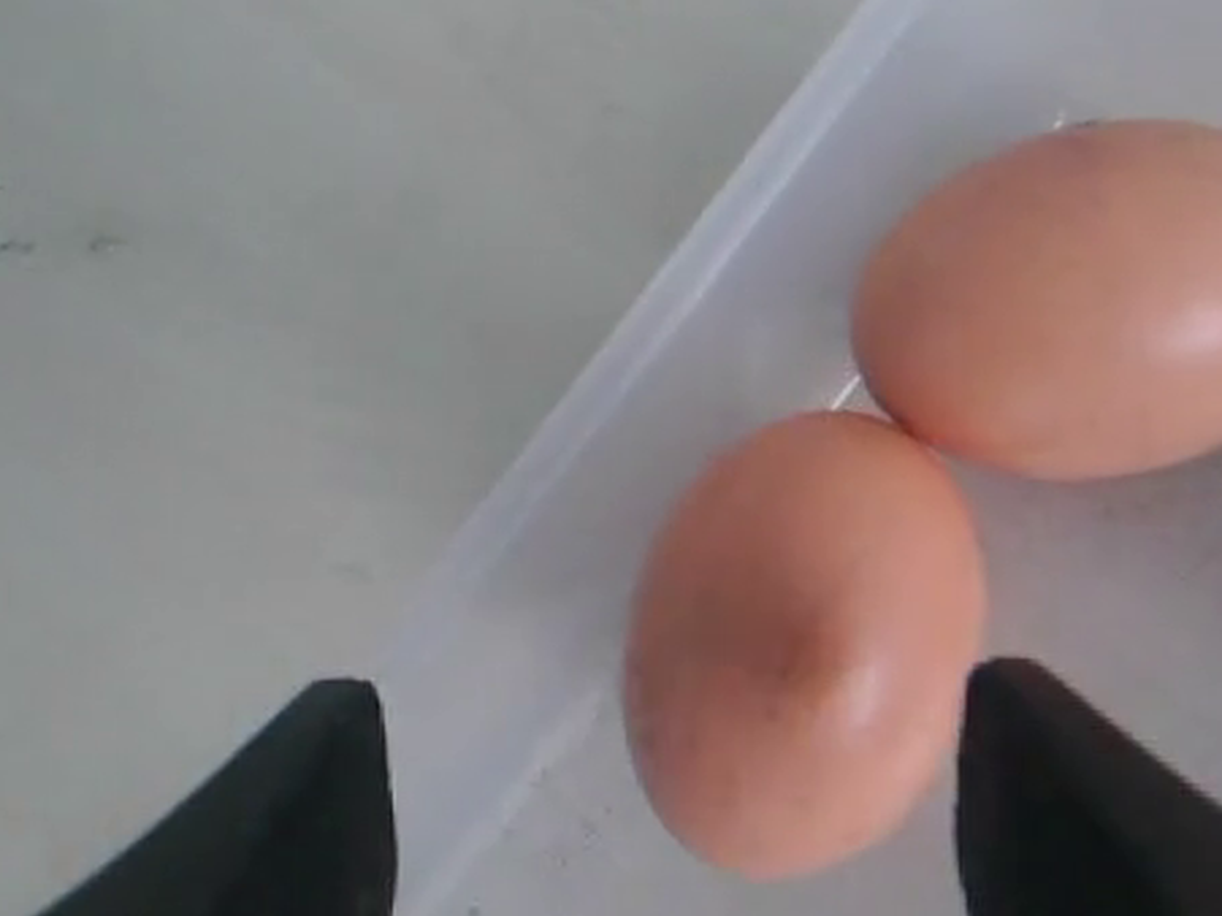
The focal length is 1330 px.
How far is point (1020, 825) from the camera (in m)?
0.10
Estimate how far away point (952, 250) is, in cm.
15.1
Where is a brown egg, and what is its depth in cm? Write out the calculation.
Location: (806, 627)
Endpoints: (743, 874), (857, 417)
Size in pixels = √((857 − 743)² + (874 − 417)²) = 471 px
Actual size ≈ 5.5 cm
Distance = focal length × actual size / size in pixels = 1330 × 5.5 / 471 = 15.5 cm
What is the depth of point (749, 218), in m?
0.21
